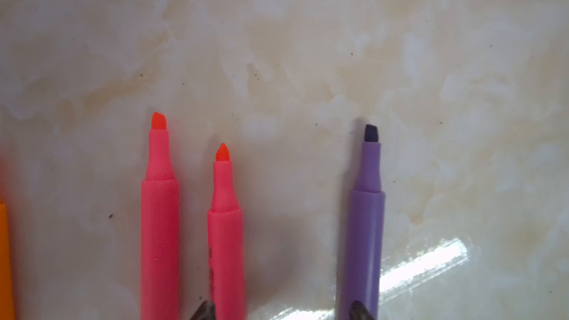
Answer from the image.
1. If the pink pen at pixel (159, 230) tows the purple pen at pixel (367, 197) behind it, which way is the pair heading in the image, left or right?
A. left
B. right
A
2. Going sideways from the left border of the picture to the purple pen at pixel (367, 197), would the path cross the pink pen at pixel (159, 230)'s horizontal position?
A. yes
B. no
A
